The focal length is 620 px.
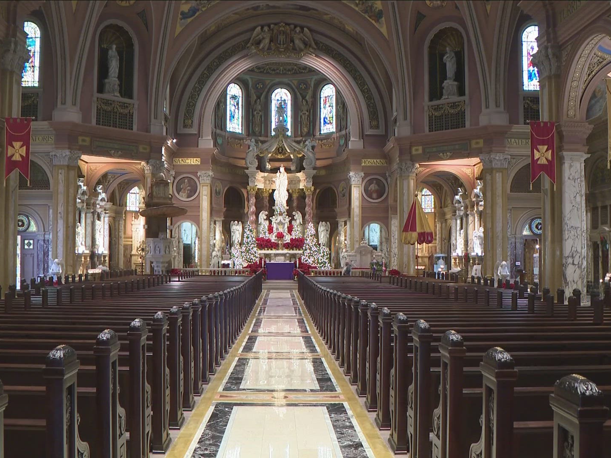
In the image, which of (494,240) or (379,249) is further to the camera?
(379,249)

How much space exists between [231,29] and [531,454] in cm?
2833

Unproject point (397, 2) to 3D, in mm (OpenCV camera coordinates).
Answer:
(3665, -9022, 24932)

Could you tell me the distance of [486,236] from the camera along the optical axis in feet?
75.8

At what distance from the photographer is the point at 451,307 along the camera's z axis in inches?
341

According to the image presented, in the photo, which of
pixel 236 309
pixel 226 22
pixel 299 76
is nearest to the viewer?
pixel 236 309

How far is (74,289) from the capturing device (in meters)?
10.0

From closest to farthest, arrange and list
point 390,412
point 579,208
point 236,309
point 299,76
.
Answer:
point 390,412 < point 236,309 < point 579,208 < point 299,76

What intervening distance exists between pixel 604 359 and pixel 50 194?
22201mm

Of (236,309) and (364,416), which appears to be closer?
(364,416)

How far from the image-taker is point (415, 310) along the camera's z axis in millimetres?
7937

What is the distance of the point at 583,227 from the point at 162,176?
14.5 meters

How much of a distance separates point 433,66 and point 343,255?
32.6ft

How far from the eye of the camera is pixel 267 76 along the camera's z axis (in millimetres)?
35830

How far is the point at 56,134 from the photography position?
22.4 m

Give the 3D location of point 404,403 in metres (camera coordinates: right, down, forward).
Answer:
(0.76, 1.34, 4.82)

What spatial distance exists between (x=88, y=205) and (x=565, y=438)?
2608 centimetres

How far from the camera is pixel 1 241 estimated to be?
1458 cm

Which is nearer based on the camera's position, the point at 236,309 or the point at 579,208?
the point at 236,309

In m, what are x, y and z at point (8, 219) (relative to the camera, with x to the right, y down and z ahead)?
(-7.14, -0.23, 14.80)

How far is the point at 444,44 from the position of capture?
84.5 ft

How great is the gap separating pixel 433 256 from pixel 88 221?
16.5 metres

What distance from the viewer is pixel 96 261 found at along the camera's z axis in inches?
1088
